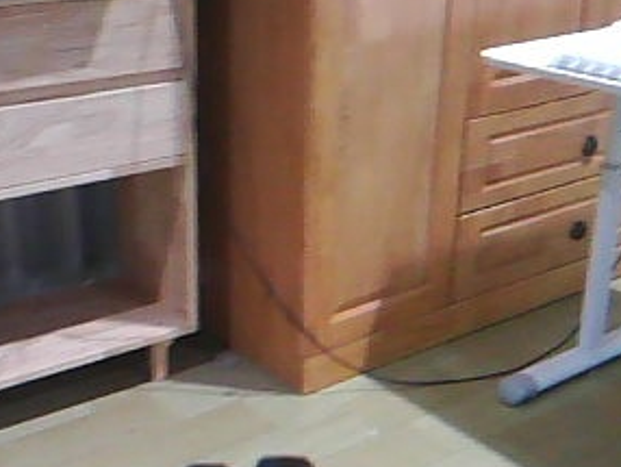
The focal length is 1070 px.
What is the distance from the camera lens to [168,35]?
1.81m

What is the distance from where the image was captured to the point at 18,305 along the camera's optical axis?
2.09 meters

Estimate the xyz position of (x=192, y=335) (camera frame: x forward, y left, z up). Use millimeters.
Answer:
(2252, 250, -217)

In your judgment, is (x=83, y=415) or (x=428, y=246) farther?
(x=428, y=246)

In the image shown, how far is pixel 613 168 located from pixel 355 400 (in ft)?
2.10

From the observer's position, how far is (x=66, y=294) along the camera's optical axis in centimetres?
215.4

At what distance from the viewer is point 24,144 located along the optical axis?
1700 mm

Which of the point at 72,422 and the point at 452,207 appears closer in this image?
the point at 72,422

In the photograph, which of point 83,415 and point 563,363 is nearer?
point 83,415

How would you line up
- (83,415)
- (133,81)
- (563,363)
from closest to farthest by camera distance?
1. (133,81)
2. (83,415)
3. (563,363)

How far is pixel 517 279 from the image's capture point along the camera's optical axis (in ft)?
7.73

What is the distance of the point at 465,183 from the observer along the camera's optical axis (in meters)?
2.15

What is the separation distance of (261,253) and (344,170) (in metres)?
0.24

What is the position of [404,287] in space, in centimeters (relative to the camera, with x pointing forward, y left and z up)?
(212.2, -18.4, -10.8)

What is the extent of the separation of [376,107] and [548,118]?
0.50 meters

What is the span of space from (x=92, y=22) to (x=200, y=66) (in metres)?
0.35

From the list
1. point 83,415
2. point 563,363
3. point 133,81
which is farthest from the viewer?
point 563,363

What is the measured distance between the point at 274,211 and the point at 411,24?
0.41 metres

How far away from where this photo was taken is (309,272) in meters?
1.94

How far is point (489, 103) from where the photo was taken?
2.12 meters

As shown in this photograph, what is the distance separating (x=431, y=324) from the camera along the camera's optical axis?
2.21 m

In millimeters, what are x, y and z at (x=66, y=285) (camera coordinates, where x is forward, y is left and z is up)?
(2226, 512, -110)

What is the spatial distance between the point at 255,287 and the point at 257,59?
44.6cm
